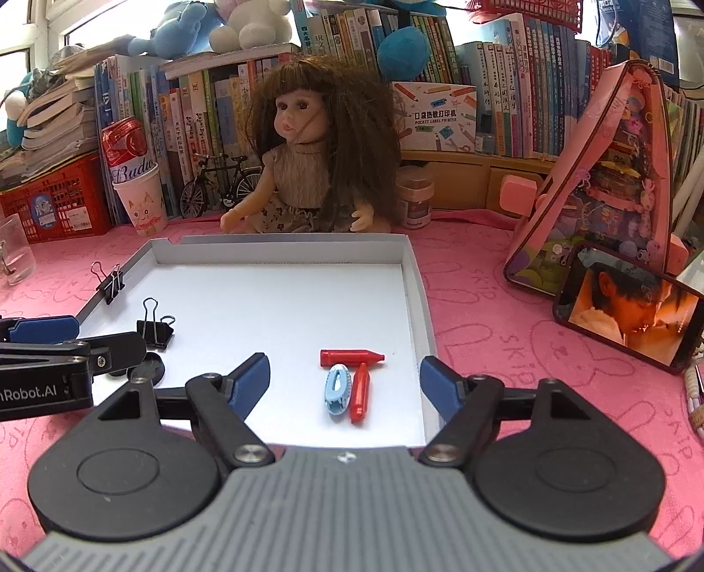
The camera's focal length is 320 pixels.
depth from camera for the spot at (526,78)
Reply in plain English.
The distance from the camera to the spot at (526,78) is 36.0 cm.

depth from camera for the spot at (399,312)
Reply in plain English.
The distance from the camera to the spot at (399,312) is 28.0 cm.

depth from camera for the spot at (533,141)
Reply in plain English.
The distance from the camera to the spot at (533,141) is 41.8 cm.

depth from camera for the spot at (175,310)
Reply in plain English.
The distance from the camera to the spot at (175,310) is 28.5 cm.

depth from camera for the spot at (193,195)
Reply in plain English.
The distance from the camera to the spot at (193,195) is 46.5 cm.

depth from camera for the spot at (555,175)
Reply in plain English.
The distance from the camera to the spot at (555,175) is 27.4 cm.

